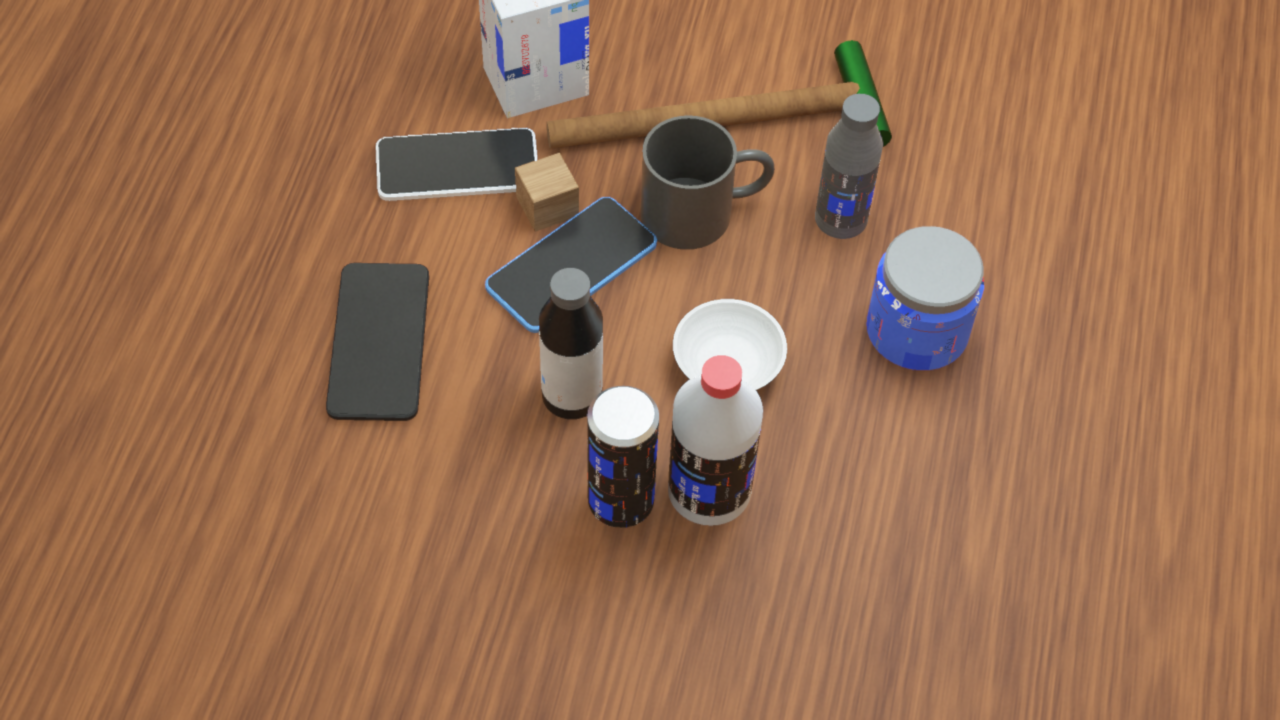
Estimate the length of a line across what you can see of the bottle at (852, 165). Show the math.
Real span ~ 4.6 cm
Edge pixels: (823, 161), (877, 170)
Span in the image = sqrt((877 - 823)**2 + (170 - 161)**2) = 55 px
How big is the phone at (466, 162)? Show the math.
Real span ~ 14.1 cm
Edge pixels: (377, 169), (536, 158)
Span in the image = sqrt((536 - 377)**2 + (169 - 158)**2) = 159 px
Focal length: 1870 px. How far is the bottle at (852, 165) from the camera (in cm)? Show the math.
Distance = focal length * real span / span in the image = 1870 * 4.6 / 55 = 156.4 cm
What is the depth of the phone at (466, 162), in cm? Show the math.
Distance = focal length * real span / span in the image = 1870 * 14.1 / 159 = 165.8 cm
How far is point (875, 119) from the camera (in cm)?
153.2
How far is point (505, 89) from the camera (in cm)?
167.9
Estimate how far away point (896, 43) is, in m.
1.77
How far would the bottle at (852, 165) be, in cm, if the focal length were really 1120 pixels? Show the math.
Distance = focal length * real span / span in the image = 1120 * 4.6 / 55 = 93.7 cm
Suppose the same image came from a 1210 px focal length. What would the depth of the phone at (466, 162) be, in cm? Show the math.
Distance = focal length * real span / span in the image = 1210 * 14.1 / 159 = 107.3 cm
